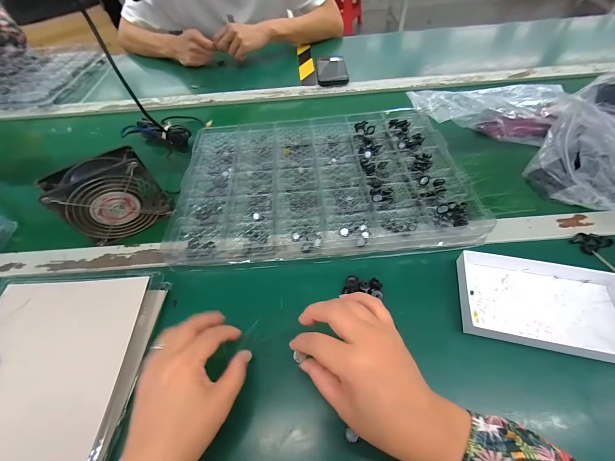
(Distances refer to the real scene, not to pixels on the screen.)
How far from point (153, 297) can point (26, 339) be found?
0.148 meters

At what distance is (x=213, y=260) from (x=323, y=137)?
31.5 cm

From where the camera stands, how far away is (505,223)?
41.1cm

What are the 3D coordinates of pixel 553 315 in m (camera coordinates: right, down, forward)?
(0.283, 0.098, 0.320)

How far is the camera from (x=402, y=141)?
50.1 cm

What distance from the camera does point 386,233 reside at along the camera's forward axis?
0.389 meters

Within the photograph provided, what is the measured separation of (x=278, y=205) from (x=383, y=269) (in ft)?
0.592

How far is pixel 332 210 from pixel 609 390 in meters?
0.357

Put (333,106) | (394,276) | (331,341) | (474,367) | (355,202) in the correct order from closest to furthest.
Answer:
(331,341)
(474,367)
(394,276)
(355,202)
(333,106)

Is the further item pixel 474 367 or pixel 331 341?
pixel 474 367

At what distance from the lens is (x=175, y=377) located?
0.221 metres

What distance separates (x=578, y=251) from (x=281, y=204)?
1.367 feet

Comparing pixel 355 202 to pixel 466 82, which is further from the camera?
pixel 466 82

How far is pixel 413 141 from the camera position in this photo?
500mm

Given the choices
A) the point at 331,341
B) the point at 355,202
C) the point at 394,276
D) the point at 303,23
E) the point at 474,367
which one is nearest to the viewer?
the point at 331,341

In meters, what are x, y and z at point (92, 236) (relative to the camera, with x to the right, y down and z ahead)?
(-0.318, 0.009, 0.411)

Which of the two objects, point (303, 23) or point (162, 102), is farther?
point (303, 23)

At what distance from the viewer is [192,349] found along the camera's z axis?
0.788 feet

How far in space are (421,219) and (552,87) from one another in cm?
49.8

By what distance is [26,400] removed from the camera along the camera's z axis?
0.331 m

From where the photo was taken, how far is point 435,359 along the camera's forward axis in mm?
308

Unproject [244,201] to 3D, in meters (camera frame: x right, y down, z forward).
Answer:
(-0.100, -0.046, 0.438)

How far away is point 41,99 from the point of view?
2.341ft
